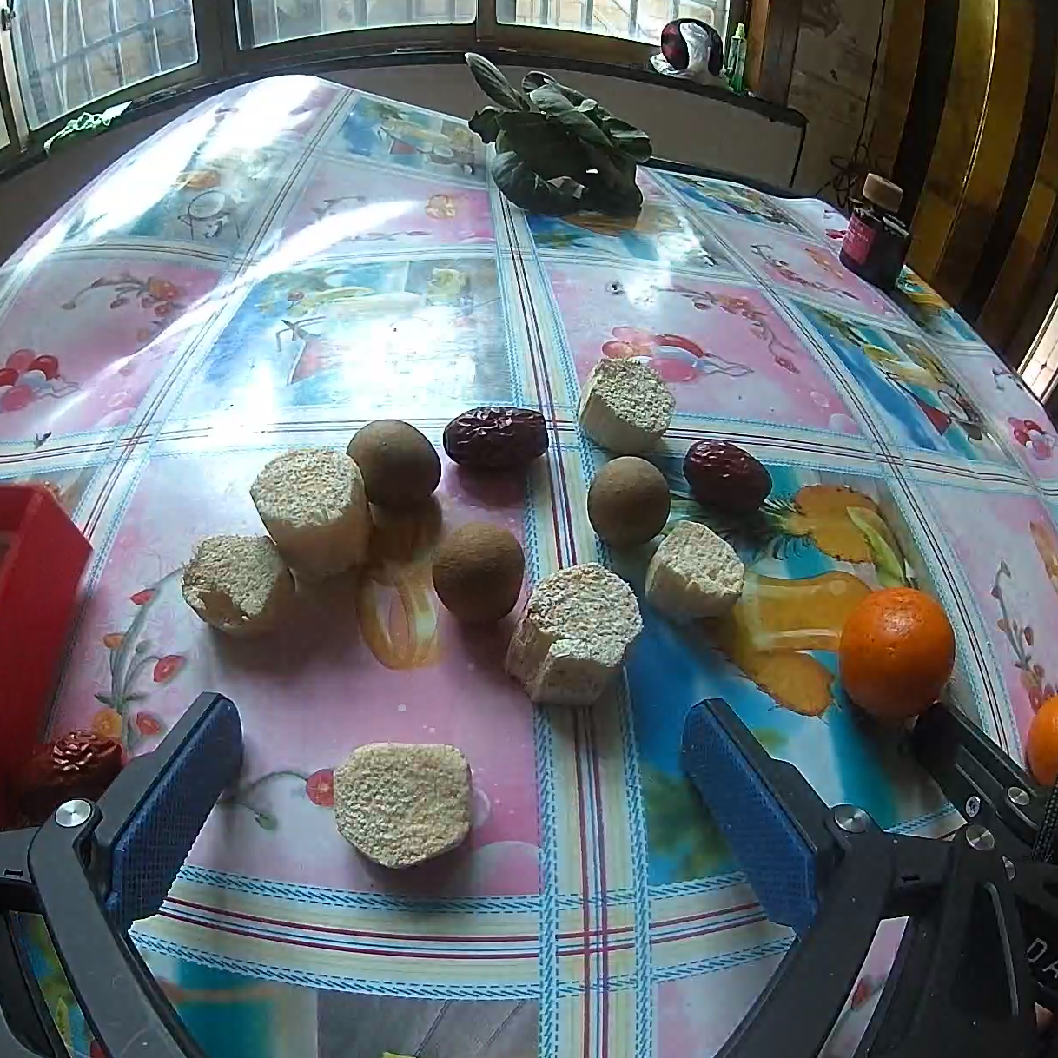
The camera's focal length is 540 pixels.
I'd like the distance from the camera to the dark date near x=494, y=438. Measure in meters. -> 0.145 meters
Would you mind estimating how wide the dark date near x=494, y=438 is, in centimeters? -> 1.8 centimeters
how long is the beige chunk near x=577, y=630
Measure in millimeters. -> 33 millimeters
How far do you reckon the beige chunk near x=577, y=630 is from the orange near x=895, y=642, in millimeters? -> 80 millimeters
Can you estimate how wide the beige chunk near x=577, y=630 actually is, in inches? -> 0.9 inches
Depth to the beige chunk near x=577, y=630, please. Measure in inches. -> 4.2 inches
